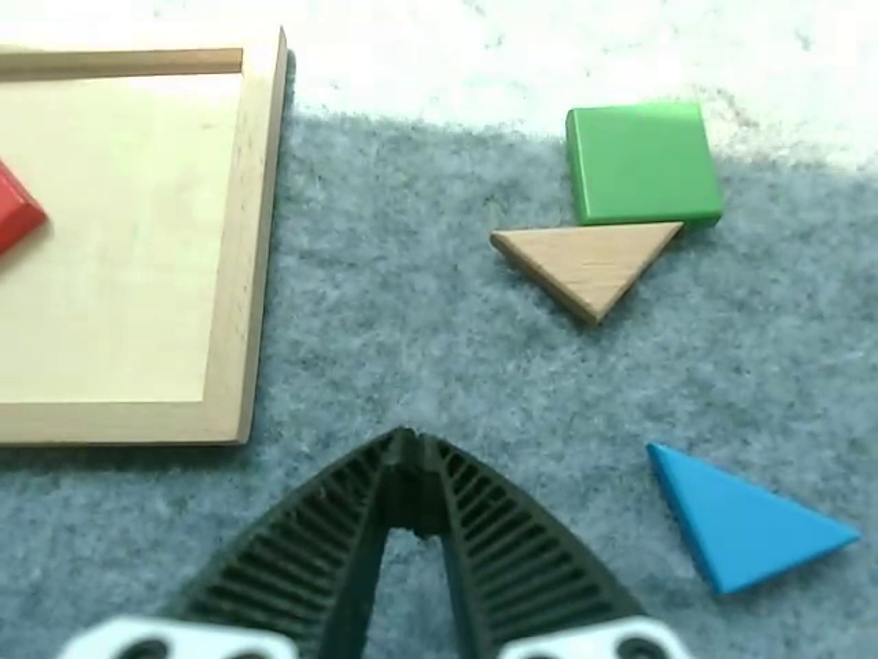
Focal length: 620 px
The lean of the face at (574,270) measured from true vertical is 89 degrees.
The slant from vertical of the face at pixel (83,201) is 90 degrees.
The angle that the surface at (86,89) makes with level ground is 2 degrees.
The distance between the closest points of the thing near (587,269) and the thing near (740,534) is 3.1 centimetres.
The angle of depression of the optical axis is 73 degrees.
